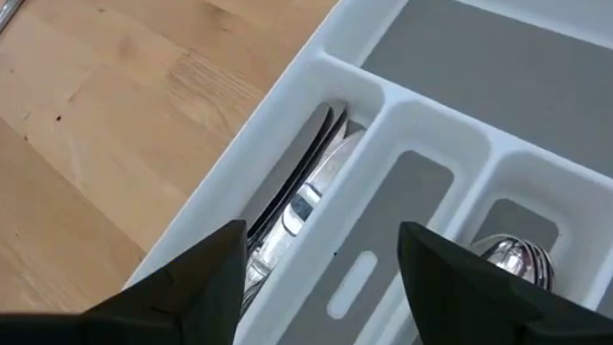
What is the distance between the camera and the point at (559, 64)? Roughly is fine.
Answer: The point at (559, 64) sits about 25 cm away.
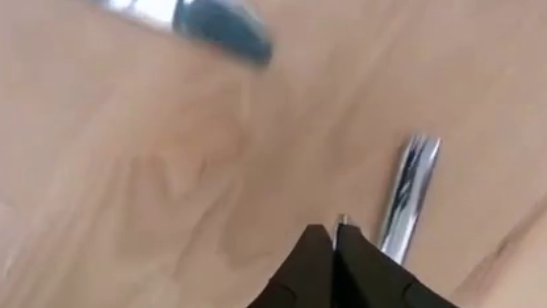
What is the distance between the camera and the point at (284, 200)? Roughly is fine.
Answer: The point at (284, 200) sits about 14 cm away.
